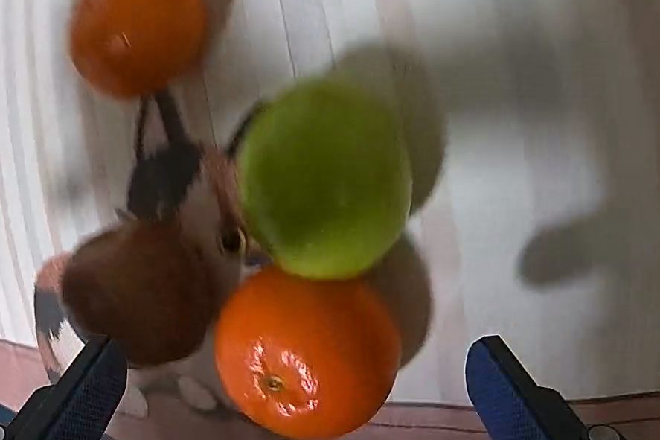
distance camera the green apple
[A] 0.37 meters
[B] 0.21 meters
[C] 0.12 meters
C
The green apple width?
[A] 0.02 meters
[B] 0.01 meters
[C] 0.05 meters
C
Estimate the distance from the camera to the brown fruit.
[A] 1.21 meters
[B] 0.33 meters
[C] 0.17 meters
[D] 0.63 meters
C
